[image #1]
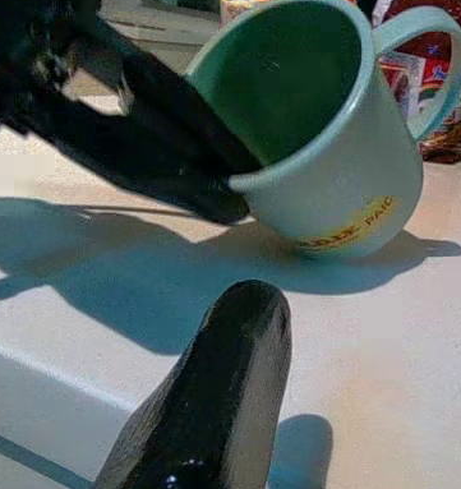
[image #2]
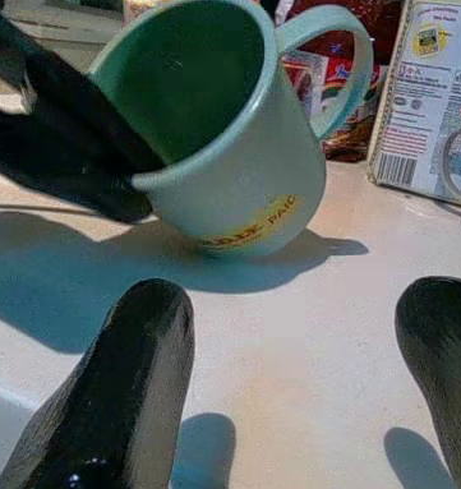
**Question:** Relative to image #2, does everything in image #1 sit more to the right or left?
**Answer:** right

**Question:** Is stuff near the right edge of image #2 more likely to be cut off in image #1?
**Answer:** yes

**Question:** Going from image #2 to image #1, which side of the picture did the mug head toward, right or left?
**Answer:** right

